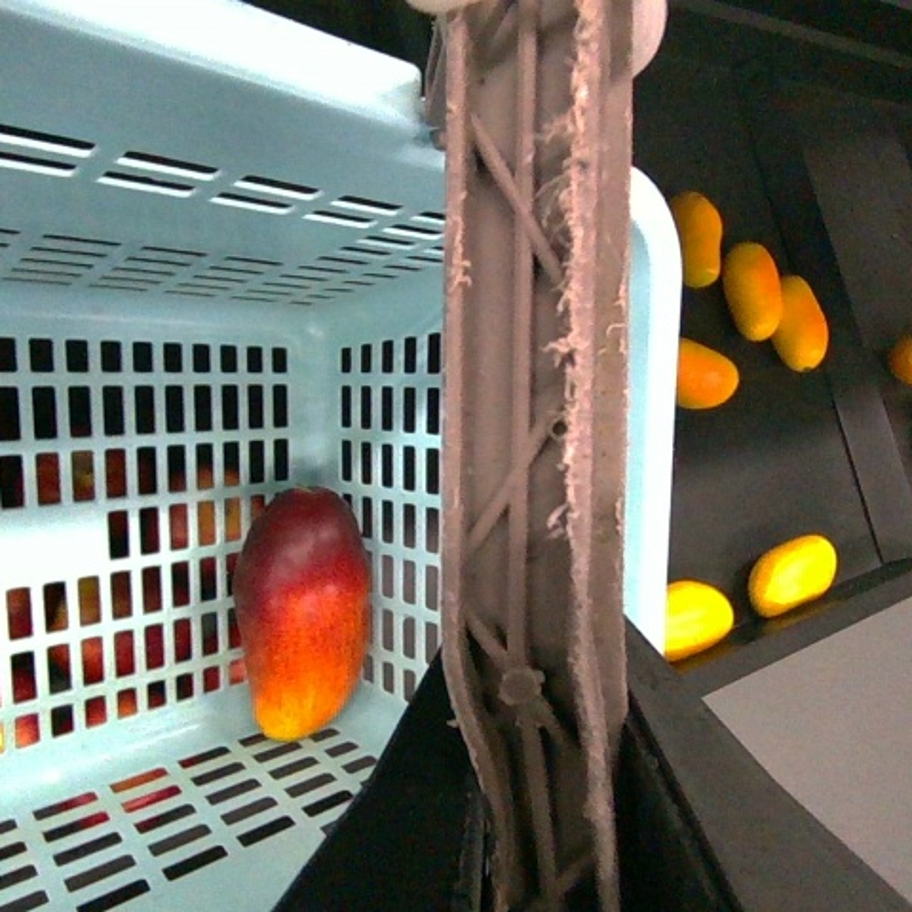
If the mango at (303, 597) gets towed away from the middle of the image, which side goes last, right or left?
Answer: right
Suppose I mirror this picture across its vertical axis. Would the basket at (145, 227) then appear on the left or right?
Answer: right
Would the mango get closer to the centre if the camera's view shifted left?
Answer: yes
